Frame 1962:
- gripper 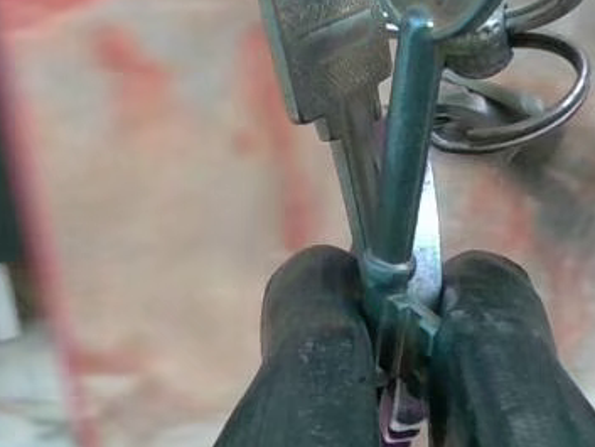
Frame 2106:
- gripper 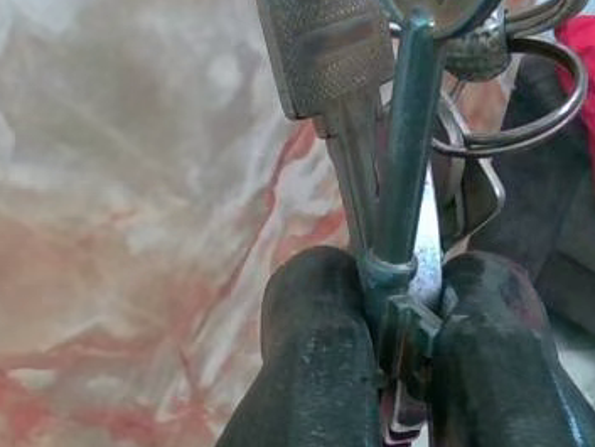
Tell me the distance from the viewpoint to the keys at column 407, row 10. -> approx. 8.4 cm
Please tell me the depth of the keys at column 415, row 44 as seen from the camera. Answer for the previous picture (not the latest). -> approx. 7.8 cm
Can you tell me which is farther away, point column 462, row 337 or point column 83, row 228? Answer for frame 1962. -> point column 83, row 228
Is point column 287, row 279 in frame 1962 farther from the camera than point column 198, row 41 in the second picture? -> no
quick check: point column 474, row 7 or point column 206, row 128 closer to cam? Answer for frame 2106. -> point column 474, row 7
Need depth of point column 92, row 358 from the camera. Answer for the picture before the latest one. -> approx. 39.0 cm
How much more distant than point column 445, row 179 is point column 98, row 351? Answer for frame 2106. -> approx. 31.7 cm
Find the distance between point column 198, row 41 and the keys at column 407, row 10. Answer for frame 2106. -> approx. 30.4 cm
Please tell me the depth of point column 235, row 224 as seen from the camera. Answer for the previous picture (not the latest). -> approx. 40.5 cm
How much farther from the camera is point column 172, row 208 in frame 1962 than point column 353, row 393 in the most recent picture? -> 30.9 cm
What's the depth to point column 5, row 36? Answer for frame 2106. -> approx. 29.8 cm
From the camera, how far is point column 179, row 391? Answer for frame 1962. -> approx. 44.1 cm
